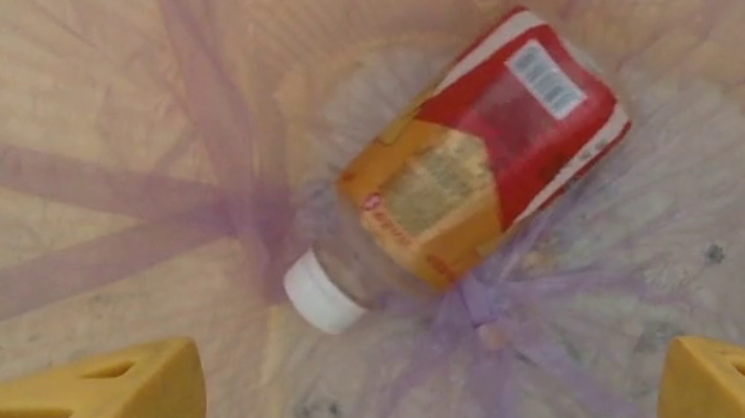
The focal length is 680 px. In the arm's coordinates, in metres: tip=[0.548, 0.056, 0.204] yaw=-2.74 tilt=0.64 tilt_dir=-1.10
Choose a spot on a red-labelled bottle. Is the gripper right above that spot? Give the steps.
Red-labelled bottle: pixel (474, 156)
Spot straight below the gripper: (458, 288)
Offset right in the picture ≈ 0.007 m
Offset up in the picture ≈ 0.045 m
Picture right, in the arm's axes = (cos(yaw), sin(yaw)) = (cos(-2.74), sin(-2.74)) = (-0.920, -0.391)
Picture up, in the arm's axes = (-sin(yaw), cos(yaw)) = (0.391, -0.920)
Move = offset right * picture right + offset up * picture up = 0.007 * (-0.920, -0.391) + 0.045 * (0.391, -0.920) = (0.011, -0.044) m
New position = tip + move = (0.548, 0.056) + (0.011, -0.044) = (0.559, 0.012) m
Distance to move = sqrt(0.011^2 + (-0.044)^2) = 0.045 m
Lined up (within 0.02 m)? 0.045 >= 0.02, so no
